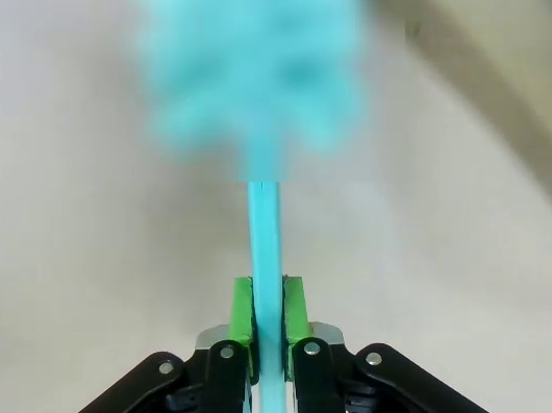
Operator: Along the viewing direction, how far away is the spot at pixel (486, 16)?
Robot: roughly 19.6 cm
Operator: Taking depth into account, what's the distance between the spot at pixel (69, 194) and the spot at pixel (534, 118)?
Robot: roughly 30.1 cm
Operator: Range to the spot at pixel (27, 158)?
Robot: roughly 16.9 cm
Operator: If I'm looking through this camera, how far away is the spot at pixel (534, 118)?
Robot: roughly 22.0 cm
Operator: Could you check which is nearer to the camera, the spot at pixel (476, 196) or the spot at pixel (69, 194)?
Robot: the spot at pixel (69, 194)
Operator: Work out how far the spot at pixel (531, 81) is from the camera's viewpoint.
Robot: roughly 21.3 cm
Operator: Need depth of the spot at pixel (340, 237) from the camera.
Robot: roughly 21.3 cm
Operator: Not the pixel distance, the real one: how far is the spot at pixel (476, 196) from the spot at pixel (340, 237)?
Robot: roughly 9.9 cm
